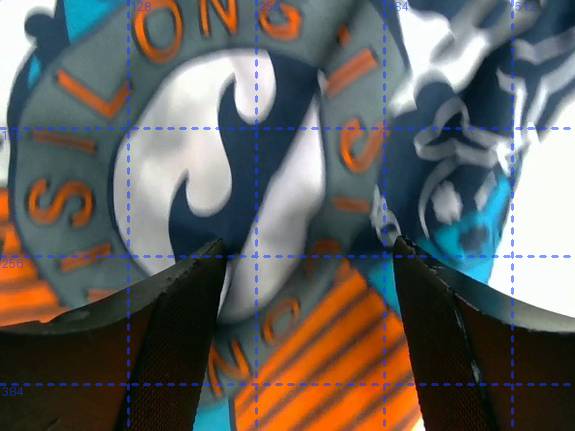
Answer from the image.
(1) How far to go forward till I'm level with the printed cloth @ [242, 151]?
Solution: Approximately 0.8 inches
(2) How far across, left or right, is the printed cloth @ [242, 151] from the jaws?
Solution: Left: 0.9 inches
